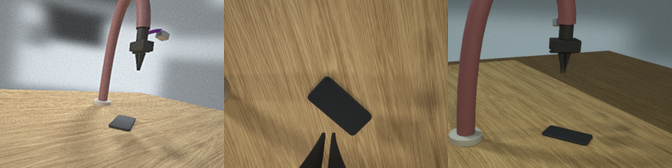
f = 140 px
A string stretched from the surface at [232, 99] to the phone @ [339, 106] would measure 9 inches.
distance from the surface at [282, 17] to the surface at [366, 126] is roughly 12 inches
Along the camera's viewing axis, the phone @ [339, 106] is 13 inches out.
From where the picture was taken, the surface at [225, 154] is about 14 inches away.
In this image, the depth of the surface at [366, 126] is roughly 13 inches.
